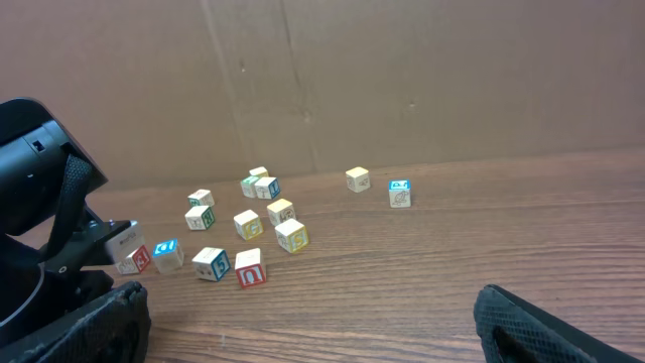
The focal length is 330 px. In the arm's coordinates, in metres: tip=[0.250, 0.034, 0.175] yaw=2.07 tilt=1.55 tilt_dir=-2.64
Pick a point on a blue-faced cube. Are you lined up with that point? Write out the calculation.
Blue-faced cube: pixel (399, 186)
Going straight down, the gripper lands: below the image
Gap right in the image ≈ 0.090 m
Gap up in the image ≈ 0.360 m
Image right, in the arm's axes = (cos(yaw), sin(yaw)) = (cos(2.07), sin(2.07)) = (-0.479, 0.878)
Image up, in the arm's axes = (-sin(yaw), cos(yaw)) = (-0.878, -0.479)
Move = gap right · image right + gap up · image up = 0.090 · (-0.479, 0.878) + 0.360 · (-0.878, -0.479) = (-0.359, -0.093) m
Target = tip + move = (0.250, 0.034) + (-0.359, -0.093) = (-0.109, -0.059) m
Distance to move = √((-0.359)² + (-0.093)²) = 0.371 m
Lined up (within 0.02 m)? 0.371 ≥ 0.02, so no
